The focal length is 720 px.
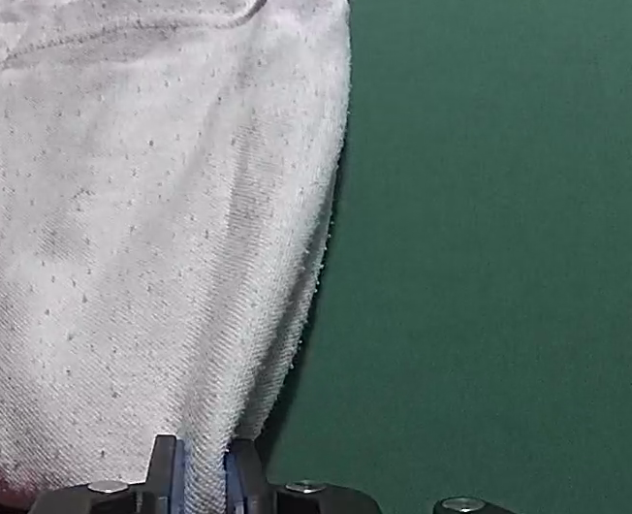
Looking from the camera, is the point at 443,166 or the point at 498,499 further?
the point at 443,166

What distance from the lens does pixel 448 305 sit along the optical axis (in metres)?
0.196

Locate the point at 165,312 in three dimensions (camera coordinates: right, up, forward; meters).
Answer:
(-0.036, -0.013, 0.169)

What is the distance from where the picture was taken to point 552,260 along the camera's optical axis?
0.641 feet

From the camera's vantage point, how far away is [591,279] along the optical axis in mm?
189

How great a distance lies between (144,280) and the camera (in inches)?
6.91

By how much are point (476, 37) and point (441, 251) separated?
0.090m

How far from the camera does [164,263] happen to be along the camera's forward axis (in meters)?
0.177

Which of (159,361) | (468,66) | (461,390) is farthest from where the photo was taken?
(468,66)

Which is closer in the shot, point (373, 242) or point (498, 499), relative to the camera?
point (498, 499)

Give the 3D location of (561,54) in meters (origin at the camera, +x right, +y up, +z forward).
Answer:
(0.086, 0.069, 0.234)

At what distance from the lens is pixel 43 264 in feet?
0.616

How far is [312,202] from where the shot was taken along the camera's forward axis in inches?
7.11

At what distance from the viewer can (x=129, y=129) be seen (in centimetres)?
20.9

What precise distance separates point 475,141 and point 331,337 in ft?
0.257

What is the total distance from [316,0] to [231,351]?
124 mm

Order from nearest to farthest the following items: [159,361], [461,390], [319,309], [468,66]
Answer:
[159,361] → [461,390] → [319,309] → [468,66]

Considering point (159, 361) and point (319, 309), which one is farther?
point (319, 309)

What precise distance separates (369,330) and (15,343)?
0.095 m

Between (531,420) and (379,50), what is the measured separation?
14.4 centimetres

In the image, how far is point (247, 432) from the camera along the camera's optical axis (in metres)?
0.157

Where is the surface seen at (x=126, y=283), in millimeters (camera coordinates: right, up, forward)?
(-47, -7, 176)

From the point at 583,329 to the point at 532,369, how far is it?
0.70 inches
